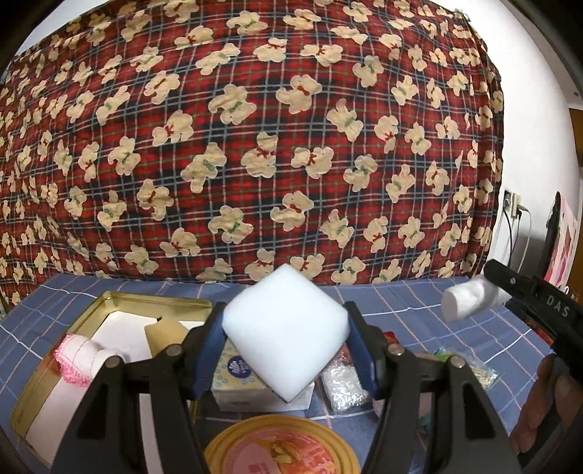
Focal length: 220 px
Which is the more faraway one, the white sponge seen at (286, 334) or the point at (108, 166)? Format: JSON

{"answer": "point at (108, 166)"}

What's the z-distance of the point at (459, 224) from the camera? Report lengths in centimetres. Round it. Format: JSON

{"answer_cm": 45}

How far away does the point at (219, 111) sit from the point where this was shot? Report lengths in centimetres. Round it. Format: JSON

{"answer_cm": 30}

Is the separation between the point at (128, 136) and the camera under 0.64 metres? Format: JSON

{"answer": true}

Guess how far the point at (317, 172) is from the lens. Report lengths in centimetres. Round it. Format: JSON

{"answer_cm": 37}

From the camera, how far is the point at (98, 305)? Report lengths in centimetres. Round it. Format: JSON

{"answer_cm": 25}

